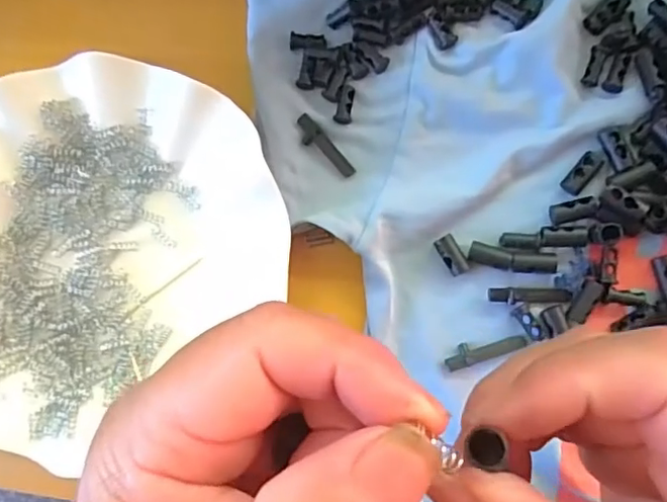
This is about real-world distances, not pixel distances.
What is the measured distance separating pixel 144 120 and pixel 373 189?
0.112m

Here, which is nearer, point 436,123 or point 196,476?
point 196,476

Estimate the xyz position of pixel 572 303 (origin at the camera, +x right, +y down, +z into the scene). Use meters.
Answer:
(0.100, 0.022, 0.242)

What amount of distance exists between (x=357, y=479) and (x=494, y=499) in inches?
1.44

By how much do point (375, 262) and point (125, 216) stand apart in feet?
0.403

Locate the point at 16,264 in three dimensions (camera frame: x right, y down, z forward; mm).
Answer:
(-155, 7, 282)

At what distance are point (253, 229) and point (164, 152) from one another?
0.191 feet

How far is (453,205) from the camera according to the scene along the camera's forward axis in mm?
250

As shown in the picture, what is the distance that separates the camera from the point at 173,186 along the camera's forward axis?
27.2cm

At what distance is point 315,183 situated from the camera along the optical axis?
10.51 inches

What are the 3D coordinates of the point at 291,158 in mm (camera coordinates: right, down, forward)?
(-19, -43, 267)

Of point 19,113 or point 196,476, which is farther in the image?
point 19,113

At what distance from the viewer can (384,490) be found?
10.6 centimetres

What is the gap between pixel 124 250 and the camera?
0.277 metres

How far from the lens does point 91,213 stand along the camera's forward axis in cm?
27.8

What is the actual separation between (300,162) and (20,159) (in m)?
0.134

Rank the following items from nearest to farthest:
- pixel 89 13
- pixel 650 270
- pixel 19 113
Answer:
pixel 650 270 < pixel 19 113 < pixel 89 13

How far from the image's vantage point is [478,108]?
0.254 meters

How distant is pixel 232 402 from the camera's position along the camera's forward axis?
113 millimetres

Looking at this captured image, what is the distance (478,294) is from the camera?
0.252m

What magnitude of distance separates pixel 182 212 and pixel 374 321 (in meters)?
0.104

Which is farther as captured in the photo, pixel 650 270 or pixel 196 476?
pixel 650 270

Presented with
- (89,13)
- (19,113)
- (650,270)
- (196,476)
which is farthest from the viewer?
(89,13)
